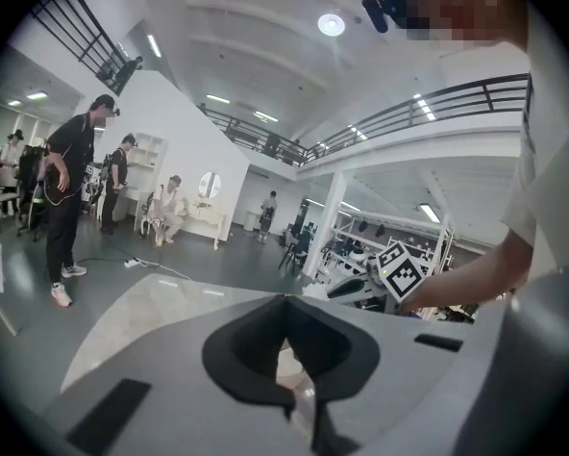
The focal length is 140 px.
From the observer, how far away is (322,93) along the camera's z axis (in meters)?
4.048

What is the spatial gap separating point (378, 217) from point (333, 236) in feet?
3.724

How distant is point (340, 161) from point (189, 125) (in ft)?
10.941

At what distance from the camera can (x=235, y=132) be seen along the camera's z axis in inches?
164.42

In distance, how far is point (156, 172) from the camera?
2.267 meters

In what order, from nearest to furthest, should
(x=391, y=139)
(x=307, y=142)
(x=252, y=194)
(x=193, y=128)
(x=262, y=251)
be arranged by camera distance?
(x=391, y=139) → (x=193, y=128) → (x=262, y=251) → (x=252, y=194) → (x=307, y=142)

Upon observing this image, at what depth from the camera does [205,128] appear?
2.516m

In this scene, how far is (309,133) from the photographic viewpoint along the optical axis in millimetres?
6230

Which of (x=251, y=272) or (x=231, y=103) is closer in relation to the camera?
(x=251, y=272)

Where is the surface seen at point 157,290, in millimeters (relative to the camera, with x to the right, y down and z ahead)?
(-489, 241, 427)

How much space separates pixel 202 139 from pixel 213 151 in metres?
0.380

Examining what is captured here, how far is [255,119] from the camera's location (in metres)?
6.572

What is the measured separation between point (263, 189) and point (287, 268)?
342.7cm

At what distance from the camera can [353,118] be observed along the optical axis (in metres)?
4.479

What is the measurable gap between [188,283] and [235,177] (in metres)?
2.929

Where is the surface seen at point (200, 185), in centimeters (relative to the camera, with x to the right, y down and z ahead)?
(-179.9, -91.2, 277.5)

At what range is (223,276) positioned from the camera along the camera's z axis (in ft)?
6.685

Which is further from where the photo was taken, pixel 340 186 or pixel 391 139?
pixel 340 186

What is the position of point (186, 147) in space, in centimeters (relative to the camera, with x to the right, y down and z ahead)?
(-205.5, -168.5, 247.0)

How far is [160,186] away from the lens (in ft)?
6.322

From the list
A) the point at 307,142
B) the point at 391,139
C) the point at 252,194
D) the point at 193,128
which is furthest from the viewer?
the point at 307,142

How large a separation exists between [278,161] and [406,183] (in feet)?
12.415

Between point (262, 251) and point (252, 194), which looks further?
point (252, 194)
